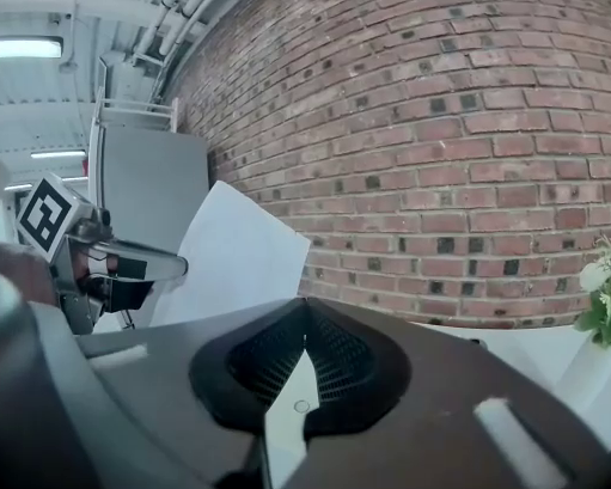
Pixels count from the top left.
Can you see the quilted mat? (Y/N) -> N
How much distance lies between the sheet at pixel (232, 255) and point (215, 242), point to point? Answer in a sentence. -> It comes to 2.9 centimeters.
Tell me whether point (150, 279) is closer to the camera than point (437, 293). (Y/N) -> Y
